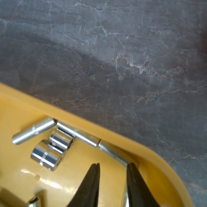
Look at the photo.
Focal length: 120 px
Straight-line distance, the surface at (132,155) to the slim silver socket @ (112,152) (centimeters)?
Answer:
2.2 centimeters
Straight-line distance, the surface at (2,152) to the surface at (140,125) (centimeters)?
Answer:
15.5 centimeters
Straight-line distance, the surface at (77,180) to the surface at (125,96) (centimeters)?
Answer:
10.0 centimeters
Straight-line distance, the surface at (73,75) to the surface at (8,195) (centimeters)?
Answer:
14.0 centimeters
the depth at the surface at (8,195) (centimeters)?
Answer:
13.3 centimeters
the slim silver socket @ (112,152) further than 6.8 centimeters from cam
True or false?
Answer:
True
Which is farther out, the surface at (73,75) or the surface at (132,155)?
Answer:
The surface at (73,75)
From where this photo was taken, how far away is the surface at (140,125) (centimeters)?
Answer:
12.9 centimeters
